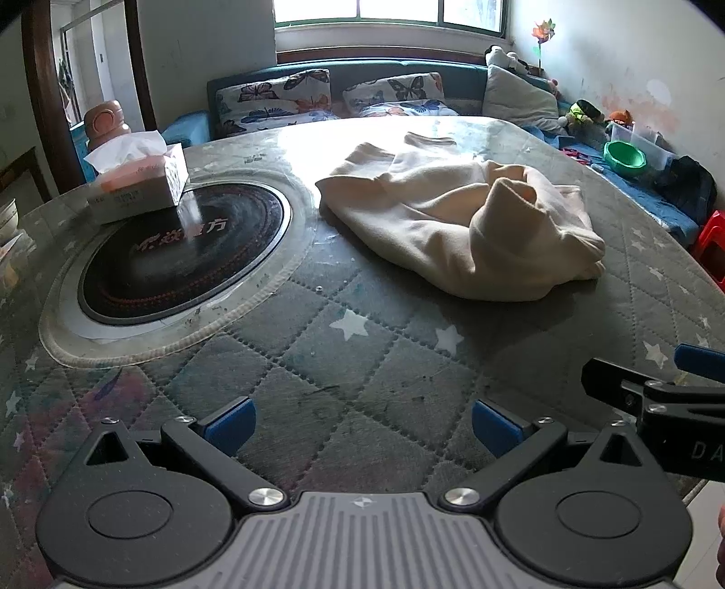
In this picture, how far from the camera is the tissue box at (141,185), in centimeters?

30.9 cm

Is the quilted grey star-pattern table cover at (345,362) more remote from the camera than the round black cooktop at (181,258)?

No

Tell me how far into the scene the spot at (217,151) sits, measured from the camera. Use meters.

0.468 m

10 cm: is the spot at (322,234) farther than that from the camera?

Yes

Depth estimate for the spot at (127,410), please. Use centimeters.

16.3 cm

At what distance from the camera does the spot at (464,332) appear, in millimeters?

210 mm

